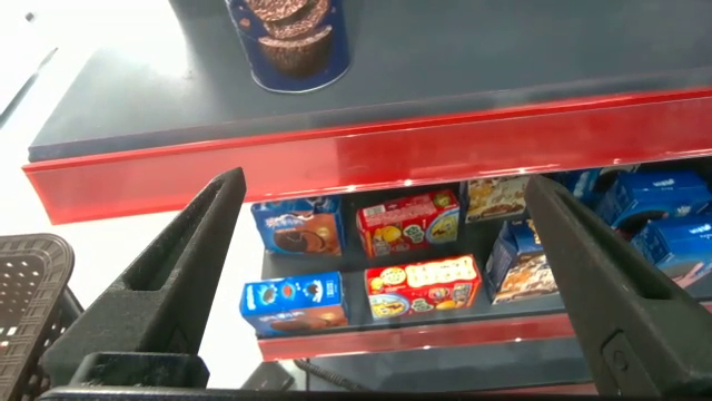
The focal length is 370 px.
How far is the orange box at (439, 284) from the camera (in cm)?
49.3
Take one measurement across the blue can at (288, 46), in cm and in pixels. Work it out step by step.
Real size ~ 6.2 cm
Edge pixels: (243, 46), (347, 46)
Apparent size = 347 - 243 = 104 px
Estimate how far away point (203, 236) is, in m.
0.09
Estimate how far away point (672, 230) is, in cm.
45.3
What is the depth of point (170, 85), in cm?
24.6
